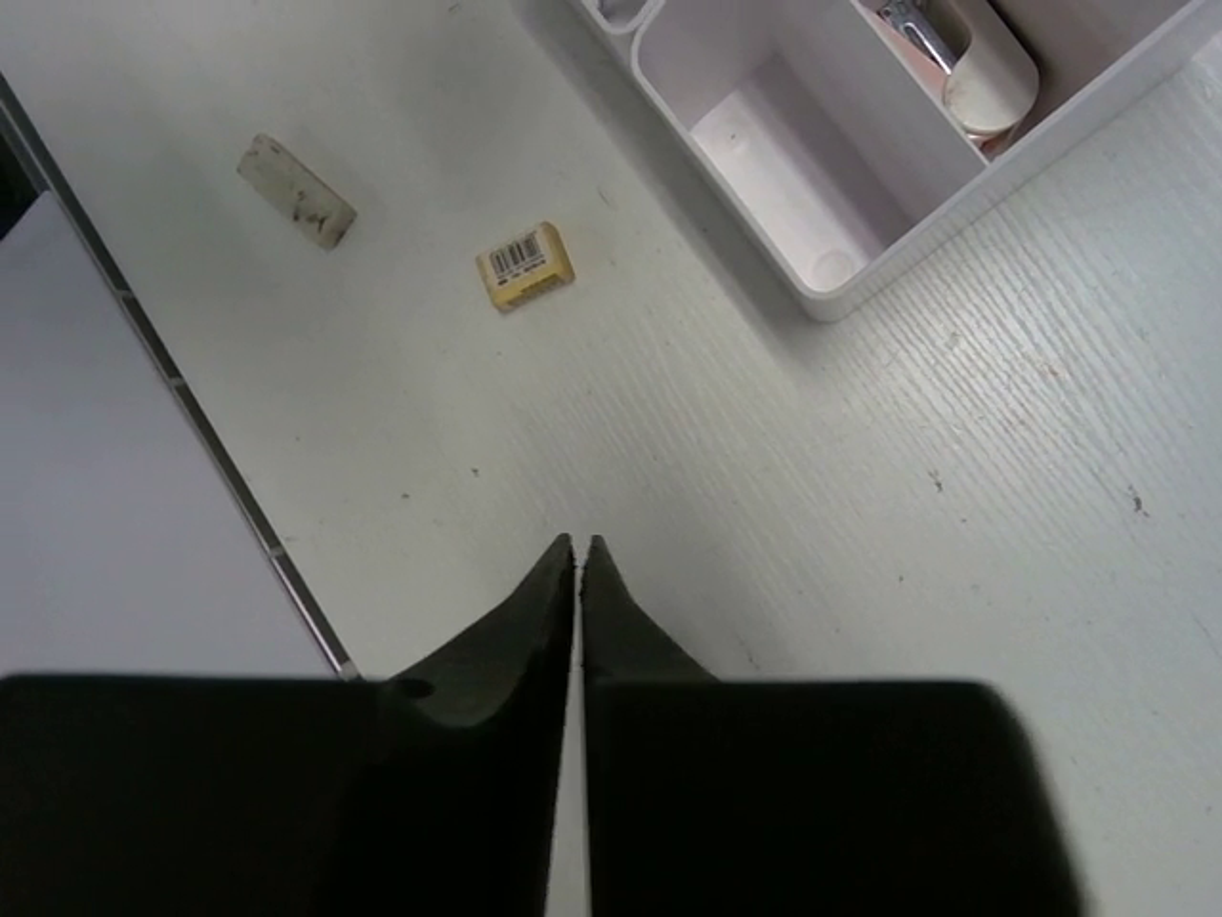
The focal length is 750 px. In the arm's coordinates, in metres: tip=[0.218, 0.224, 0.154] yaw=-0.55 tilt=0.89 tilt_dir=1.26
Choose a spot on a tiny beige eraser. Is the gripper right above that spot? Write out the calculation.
Tiny beige eraser: pixel (270, 167)
Spot straight below the gripper: (700, 503)
Gap right in the image ~ -0.183 m
Gap up in the image ~ 0.140 m
Image right, in the arm's axes = (cos(yaw), sin(yaw)) = (cos(-0.55), sin(-0.55)) = (0.853, -0.523)
Image up, in the arm's axes = (-sin(yaw), cos(yaw)) = (0.523, 0.853)
Move = gap right * image right + gap up * image up = -0.183 * (0.853, -0.523) + 0.140 * (0.523, 0.853) = (-0.083, 0.215) m
Target = tip + move = (0.218, 0.224) + (-0.083, 0.215) = (0.135, 0.439) m
Length of the move = sqrt((-0.083)**2 + 0.215**2) = 0.230 m
Lined up (within 0.02 m)? 0.230 >= 0.02, so no
